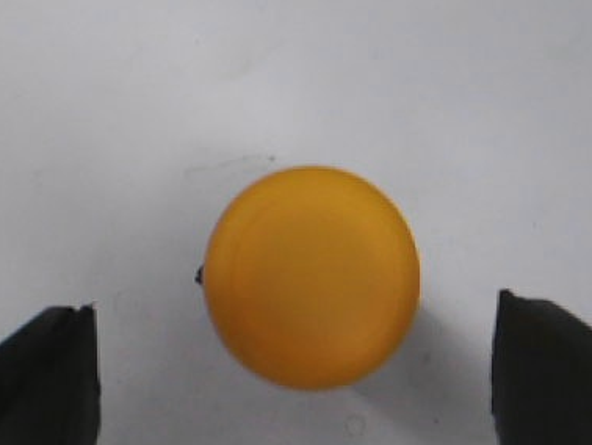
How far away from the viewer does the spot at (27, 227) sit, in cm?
20.3

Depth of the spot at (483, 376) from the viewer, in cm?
21.1

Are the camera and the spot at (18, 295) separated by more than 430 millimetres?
Nope

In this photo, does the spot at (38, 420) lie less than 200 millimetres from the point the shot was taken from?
Yep

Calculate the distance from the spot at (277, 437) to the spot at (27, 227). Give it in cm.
8.6

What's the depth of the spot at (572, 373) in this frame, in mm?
98

